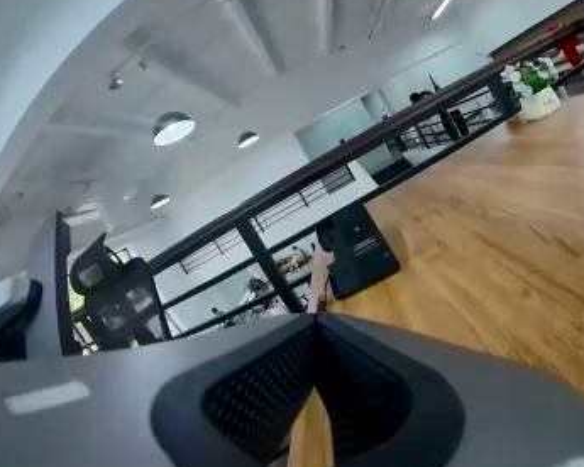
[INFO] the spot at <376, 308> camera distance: 354 mm
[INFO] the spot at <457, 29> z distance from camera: 3870 mm
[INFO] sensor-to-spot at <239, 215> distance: 1069 mm
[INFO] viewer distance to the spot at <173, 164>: 5687 mm
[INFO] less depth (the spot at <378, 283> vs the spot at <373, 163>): The spot at <378, 283>
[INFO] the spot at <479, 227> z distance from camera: 352 mm
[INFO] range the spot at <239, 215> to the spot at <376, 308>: 811 mm
